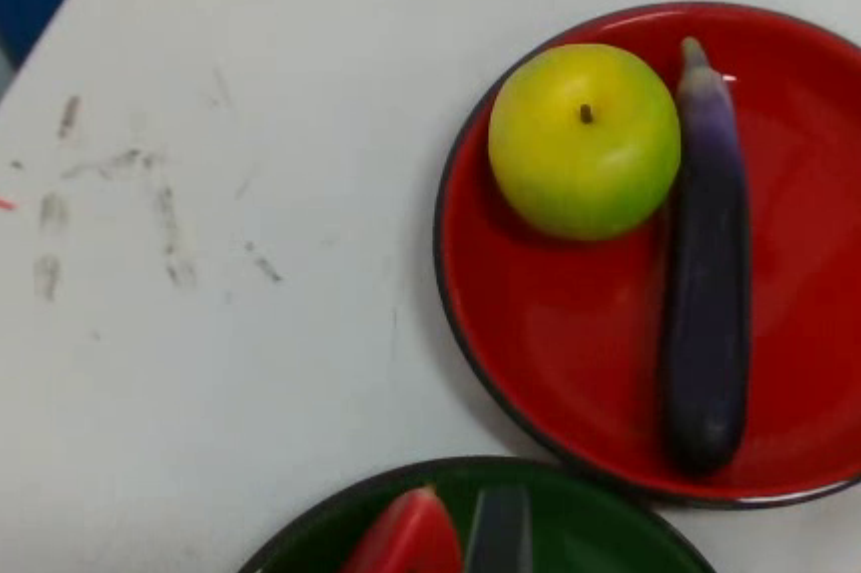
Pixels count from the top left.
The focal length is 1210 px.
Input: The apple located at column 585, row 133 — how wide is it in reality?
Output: 8.0 cm
